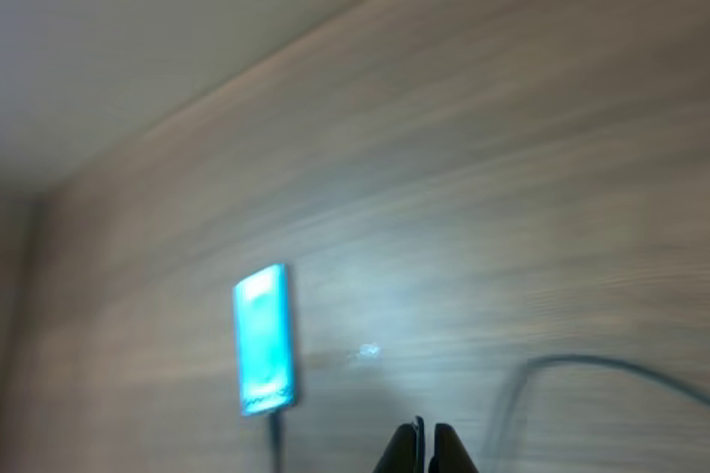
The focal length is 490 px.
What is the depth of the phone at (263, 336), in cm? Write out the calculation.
True size ≈ 14.4 cm
Endpoints: (259, 271), (269, 410)
Apparent size = √((269 − 259)² + (410 − 271)²) = 139 px
Distance from the camera = focal length × true size / apparent size = 490 × 14.4 / 139 = 50.8 cm
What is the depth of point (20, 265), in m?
0.885
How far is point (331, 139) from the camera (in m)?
0.508
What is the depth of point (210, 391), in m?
0.532
